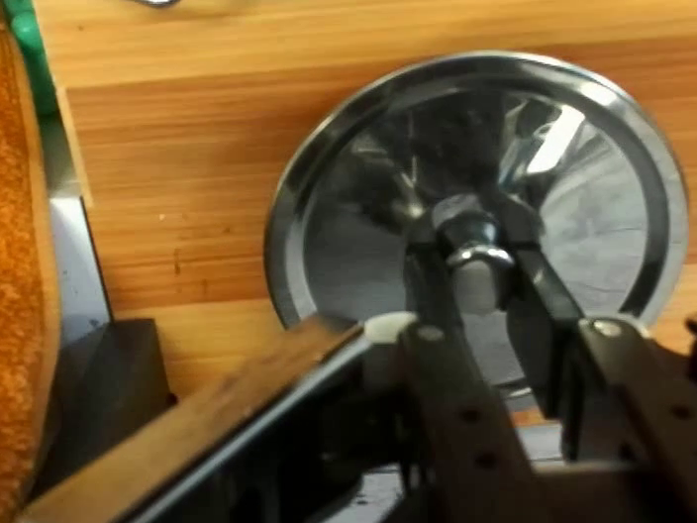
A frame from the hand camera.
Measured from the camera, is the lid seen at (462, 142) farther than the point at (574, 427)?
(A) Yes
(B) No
(A) Yes

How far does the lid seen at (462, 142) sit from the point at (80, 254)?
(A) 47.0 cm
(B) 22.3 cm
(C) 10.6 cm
(C) 10.6 cm

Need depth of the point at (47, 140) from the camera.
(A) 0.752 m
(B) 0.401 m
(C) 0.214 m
(C) 0.214 m

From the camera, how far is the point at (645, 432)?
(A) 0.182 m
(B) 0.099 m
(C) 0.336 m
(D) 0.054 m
(B) 0.099 m

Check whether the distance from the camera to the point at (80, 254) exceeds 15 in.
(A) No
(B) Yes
(A) No

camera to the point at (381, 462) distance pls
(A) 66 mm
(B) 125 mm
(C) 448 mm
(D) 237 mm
(B) 125 mm

